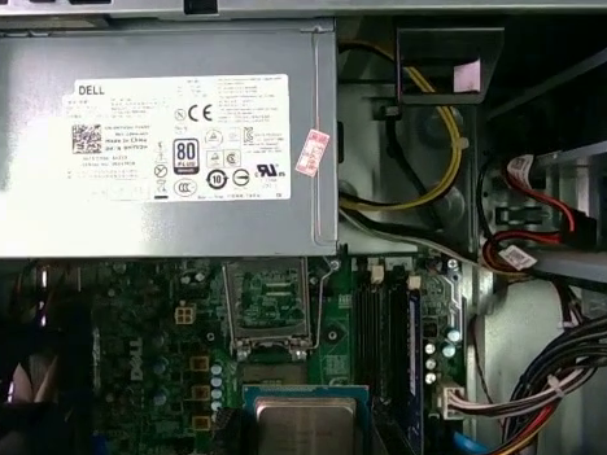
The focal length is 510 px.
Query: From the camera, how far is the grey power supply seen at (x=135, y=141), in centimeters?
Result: 17.2
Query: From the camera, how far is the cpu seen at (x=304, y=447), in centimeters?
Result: 15.1
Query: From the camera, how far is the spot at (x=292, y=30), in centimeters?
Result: 17.4
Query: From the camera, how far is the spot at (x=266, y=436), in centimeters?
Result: 15.0
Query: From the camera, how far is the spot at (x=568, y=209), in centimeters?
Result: 24.8
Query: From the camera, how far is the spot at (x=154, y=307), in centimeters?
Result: 31.3
